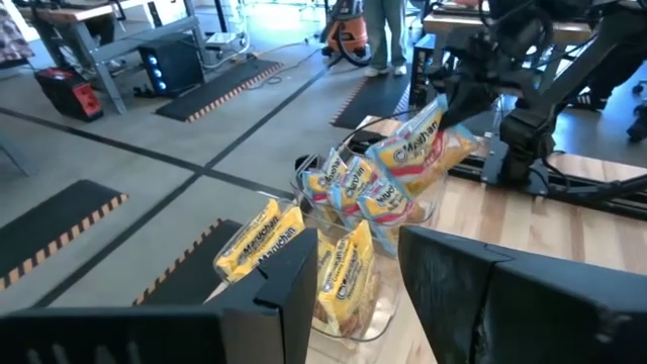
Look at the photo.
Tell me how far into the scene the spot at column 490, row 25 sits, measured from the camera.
~1.5 ft
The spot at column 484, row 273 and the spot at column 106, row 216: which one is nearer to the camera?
the spot at column 484, row 273
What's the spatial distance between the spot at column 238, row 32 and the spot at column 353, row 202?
~16.4 ft
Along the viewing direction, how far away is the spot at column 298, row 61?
~13.6 ft
